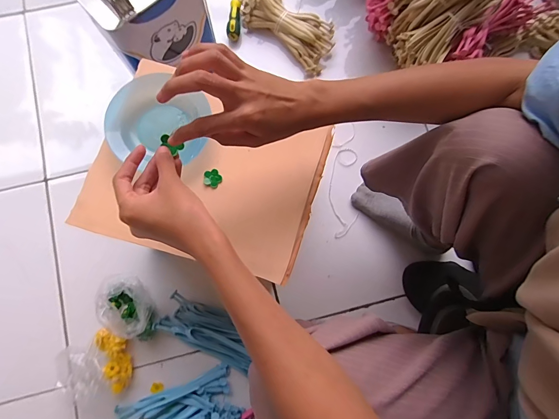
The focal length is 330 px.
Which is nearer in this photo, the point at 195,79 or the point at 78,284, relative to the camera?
the point at 195,79

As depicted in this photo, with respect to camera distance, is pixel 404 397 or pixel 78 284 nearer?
pixel 404 397

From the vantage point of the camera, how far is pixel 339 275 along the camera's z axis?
64.9 cm

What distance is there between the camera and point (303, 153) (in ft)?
1.407

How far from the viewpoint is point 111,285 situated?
571 millimetres

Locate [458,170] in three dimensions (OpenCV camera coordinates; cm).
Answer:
(16.7, -3.6, 30.9)

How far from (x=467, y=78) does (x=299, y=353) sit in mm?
293

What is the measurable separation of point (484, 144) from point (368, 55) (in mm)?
535

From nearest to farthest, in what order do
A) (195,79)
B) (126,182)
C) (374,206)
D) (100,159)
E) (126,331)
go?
(195,79) → (126,182) → (100,159) → (126,331) → (374,206)

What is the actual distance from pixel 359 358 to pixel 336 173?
16.04 inches

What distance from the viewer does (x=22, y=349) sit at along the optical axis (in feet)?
2.126

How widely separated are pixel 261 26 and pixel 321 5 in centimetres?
22.0

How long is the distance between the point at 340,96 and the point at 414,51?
0.395 meters

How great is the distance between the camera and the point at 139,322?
57.2 centimetres

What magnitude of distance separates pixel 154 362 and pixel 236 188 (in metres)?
0.399

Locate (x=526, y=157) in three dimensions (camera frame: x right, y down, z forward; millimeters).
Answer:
(204, -43, 272)

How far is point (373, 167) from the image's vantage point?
487 millimetres

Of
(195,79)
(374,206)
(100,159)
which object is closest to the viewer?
(195,79)

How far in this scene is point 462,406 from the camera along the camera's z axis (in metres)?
0.357

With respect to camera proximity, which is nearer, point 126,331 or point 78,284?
point 126,331

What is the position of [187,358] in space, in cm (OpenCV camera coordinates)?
(-17.1, 27.9, 61.6)

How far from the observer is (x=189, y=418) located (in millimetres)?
560

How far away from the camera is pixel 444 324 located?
1.714ft
